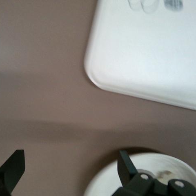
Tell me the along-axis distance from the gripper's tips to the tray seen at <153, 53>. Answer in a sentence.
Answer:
The forward offset of the tray seen at <153, 53> from the gripper's fingertips along the gripper's pointing direction is 3.1in.
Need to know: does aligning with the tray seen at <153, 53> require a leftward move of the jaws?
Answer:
Nope.
